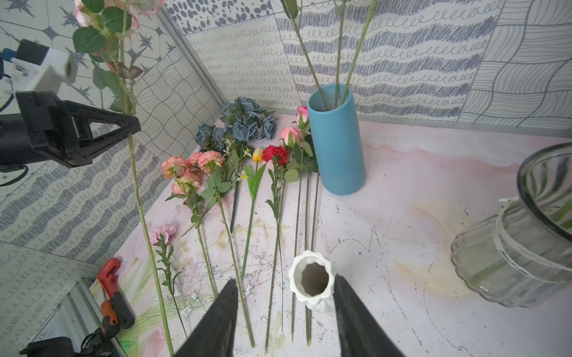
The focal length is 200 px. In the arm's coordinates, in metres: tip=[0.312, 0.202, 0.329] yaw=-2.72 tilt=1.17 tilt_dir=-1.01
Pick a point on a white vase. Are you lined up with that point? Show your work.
White vase: pixel (312, 270)
Going straight down, the gripper lands at: (346, 333)
Error right in the picture: about -0.016 m
Error up in the picture: about 0.049 m
Picture right, in the arm's axes = (cos(yaw), sin(yaw)) = (cos(-2.72), sin(-2.72)) = (-0.912, -0.409)
Picture up, in the arm's axes = (-sin(yaw), cos(yaw)) = (0.409, -0.912)
Move = error right * picture right + error up * picture up = -0.016 * (-0.912, -0.409) + 0.049 * (0.409, -0.912) = (0.035, -0.038) m
New position = tip + move = (0.312, 0.202) + (0.035, -0.038) = (0.347, 0.164) m
Distance to move = sqrt(0.035^2 + (-0.038)^2) = 0.052 m
Lined up (within 0.02 m)? 0.052 >= 0.02, so no
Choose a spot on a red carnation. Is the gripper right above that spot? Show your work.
Red carnation: pixel (273, 151)
Going straight down, the gripper lands at: (346, 333)
Error right in the picture: about -0.110 m
Error up in the picture: about 0.345 m
Picture right, in the arm's axes = (cos(yaw), sin(yaw)) = (cos(-2.72), sin(-2.72)) = (-0.912, -0.409)
Picture up, in the arm's axes = (-sin(yaw), cos(yaw)) = (0.409, -0.912)
Move = error right * picture right + error up * picture up = -0.110 * (-0.912, -0.409) + 0.345 * (0.409, -0.912) = (0.241, -0.270) m
New position = tip + move = (0.312, 0.202) + (0.241, -0.270) = (0.553, -0.068) m
Distance to move = sqrt(0.241^2 + (-0.270)^2) = 0.362 m
Lined up (within 0.02 m)? 0.362 >= 0.02, so no
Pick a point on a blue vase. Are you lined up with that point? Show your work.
Blue vase: pixel (336, 136)
Going straight down, the gripper lands at: (346, 333)
Error right in the picture: about 0.044 m, after correcting for the viewing angle (in raw pixels, the point is left of the landing spot)
Error up in the picture: about 0.228 m
Picture right, in the arm's axes = (cos(yaw), sin(yaw)) = (cos(-2.72), sin(-2.72)) = (-0.912, -0.409)
Picture up, in the arm's axes = (-sin(yaw), cos(yaw)) = (0.409, -0.912)
Move = error right * picture right + error up * picture up = 0.044 * (-0.912, -0.409) + 0.228 * (0.409, -0.912) = (0.053, -0.226) m
New position = tip + move = (0.312, 0.202) + (0.053, -0.226) = (0.365, -0.024) m
Distance to move = sqrt(0.053^2 + (-0.226)^2) = 0.232 m
Lined up (within 0.02 m)? 0.232 >= 0.02, so no
